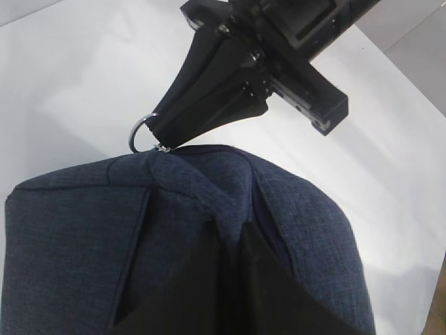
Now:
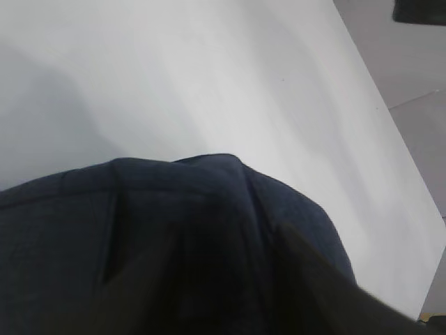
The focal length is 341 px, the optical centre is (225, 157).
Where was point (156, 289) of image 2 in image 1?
on the gripper
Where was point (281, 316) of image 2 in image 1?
on the gripper
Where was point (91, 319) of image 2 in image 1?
on the gripper
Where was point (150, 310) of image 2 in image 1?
on the gripper
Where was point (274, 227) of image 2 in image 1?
on the gripper
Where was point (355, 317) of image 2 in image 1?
on the gripper
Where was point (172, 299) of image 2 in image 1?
on the gripper
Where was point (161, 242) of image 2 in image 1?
on the gripper
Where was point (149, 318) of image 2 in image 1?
on the gripper
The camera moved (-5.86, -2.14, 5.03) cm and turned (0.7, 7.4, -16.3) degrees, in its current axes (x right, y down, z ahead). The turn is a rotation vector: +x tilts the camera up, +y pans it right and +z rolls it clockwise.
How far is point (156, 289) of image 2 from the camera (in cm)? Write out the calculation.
In image 1: it moves with the camera, so can't triangulate
Depth by eye ≈ 8.1 cm
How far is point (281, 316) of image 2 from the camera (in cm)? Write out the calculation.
In image 1: it moves with the camera, so can't triangulate
Depth by eye ≈ 9.8 cm
